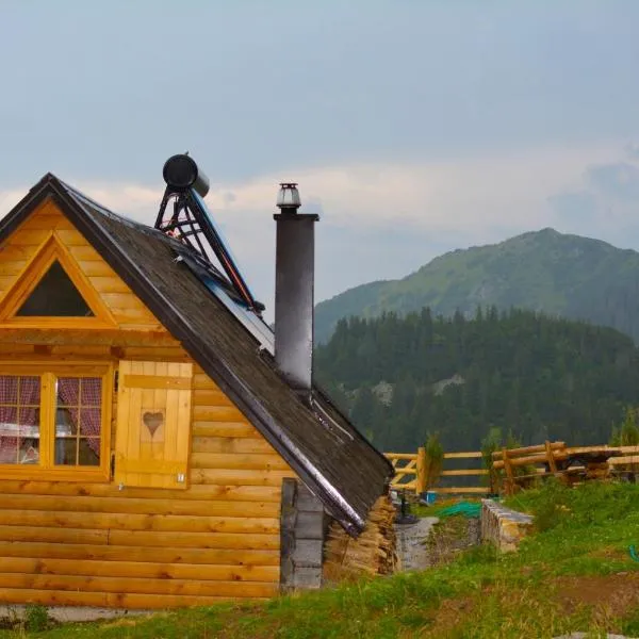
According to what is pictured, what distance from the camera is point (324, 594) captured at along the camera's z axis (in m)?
10.1

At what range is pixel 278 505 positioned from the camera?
11984 mm

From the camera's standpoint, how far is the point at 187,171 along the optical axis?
64.3 ft

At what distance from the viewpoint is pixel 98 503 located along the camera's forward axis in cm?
1241

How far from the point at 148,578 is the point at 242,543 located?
1316 millimetres

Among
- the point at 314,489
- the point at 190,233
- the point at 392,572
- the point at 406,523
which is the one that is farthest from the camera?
the point at 406,523

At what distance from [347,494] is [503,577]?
8.74 feet

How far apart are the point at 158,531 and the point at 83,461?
54.2 inches

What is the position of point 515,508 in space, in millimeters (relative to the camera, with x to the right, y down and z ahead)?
(4065, 3911, 19703)

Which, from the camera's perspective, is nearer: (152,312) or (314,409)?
(152,312)

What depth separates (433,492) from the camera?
97.6 feet

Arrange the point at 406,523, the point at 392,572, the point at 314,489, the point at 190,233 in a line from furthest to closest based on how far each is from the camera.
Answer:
1. the point at 406,523
2. the point at 190,233
3. the point at 392,572
4. the point at 314,489

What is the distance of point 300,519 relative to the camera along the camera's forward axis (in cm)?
1192

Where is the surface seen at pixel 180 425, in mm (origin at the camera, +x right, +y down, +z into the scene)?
(-1776, 1354, 12172)

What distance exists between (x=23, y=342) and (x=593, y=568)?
7640mm

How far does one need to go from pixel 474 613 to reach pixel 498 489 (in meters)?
18.5

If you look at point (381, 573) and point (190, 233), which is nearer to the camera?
point (381, 573)

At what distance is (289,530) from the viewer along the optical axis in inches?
469

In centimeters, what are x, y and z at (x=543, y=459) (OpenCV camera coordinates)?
(529, 331, 2248)

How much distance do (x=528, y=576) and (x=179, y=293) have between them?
21.0ft

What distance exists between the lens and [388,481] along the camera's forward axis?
19078 millimetres

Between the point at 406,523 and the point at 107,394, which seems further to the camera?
the point at 406,523

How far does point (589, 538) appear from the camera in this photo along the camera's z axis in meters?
13.6
